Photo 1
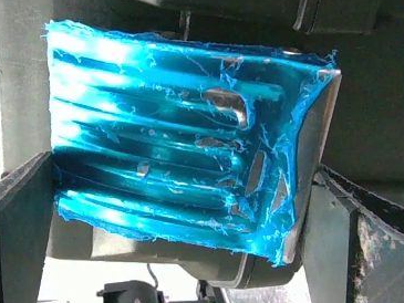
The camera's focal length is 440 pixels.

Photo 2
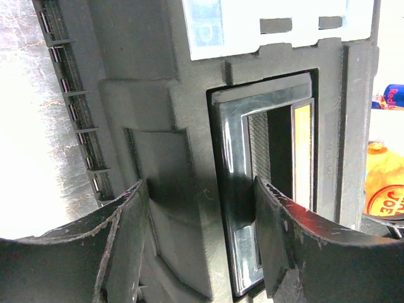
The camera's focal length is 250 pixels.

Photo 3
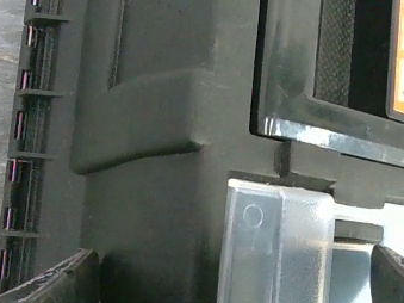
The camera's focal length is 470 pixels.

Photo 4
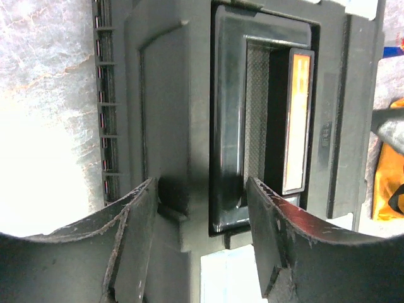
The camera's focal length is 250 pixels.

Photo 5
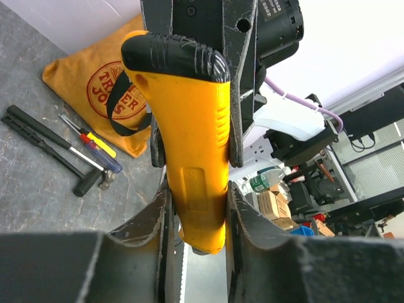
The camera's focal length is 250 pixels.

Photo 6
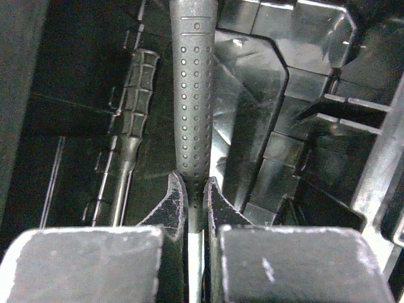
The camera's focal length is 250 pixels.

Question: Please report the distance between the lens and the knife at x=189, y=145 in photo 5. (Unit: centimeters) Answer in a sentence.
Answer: The camera depth at the knife at x=189, y=145 in photo 5 is 10.4 cm.

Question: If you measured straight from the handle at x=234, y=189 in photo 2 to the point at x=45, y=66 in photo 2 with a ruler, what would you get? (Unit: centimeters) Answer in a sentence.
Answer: The estimated distance from the point at x=45, y=66 in photo 2 to the handle at x=234, y=189 in photo 2 is 22.8 cm.

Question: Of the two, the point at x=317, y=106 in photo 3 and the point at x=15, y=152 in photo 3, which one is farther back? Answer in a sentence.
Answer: Between the point at x=317, y=106 in photo 3 and the point at x=15, y=152 in photo 3, the object deeper in the scene is the point at x=15, y=152 in photo 3.

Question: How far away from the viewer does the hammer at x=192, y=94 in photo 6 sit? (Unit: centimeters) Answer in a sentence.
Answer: Seen from the camera, the hammer at x=192, y=94 in photo 6 lies at a depth of 11.3 cm.

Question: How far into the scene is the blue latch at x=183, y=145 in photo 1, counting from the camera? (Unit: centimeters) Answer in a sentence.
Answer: The blue latch at x=183, y=145 in photo 1 sits 12.8 cm from the camera.

